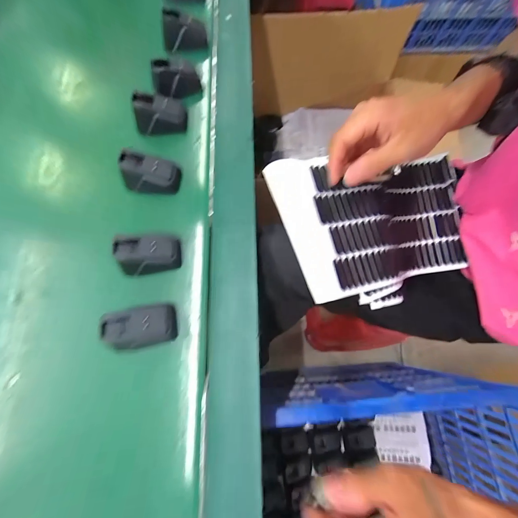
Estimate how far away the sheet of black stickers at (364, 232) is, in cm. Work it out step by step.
Opposite edges: (263, 179), (457, 179)
Physical span: about 25.5 cm
Span in pixels = 457 - 263 = 194 px
Focal length: about 250 px
Distance = focal length * physical span / span in pixels = 250 * 25.5 / 194 = 32.9 cm
